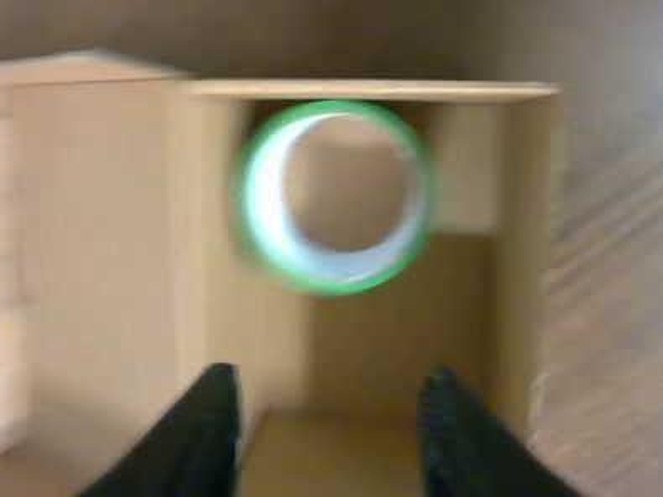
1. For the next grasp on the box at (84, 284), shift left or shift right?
Going by the photo, left.
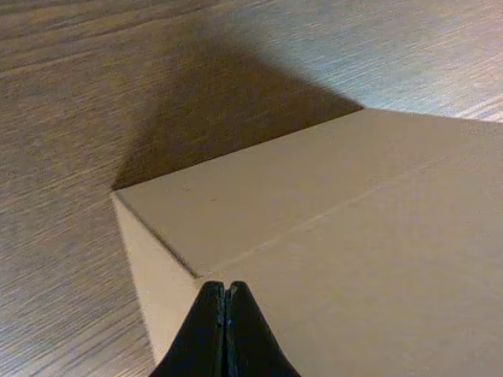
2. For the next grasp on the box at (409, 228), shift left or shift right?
Going by the photo, right.
